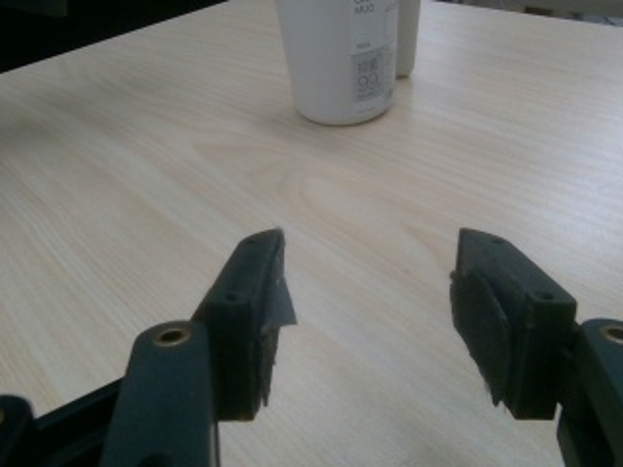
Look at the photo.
**Tell me if the spot at column 421, row 302 is nearer to the camera than 10 in. Answer yes or no.**
yes

**the depth at the spot at column 620, row 43?**
about 13.2 in

**Which one is closer up, the cup at pixel column 339, row 59 or the spot at column 217, row 255?**
the spot at column 217, row 255

**Find the distance between the spot at column 228, row 290 and the camera.**
about 3.0 in

**The spot at column 22, row 144 vs the spot at column 530, row 248: is the first one nearer the camera? Answer yes or no.**
no

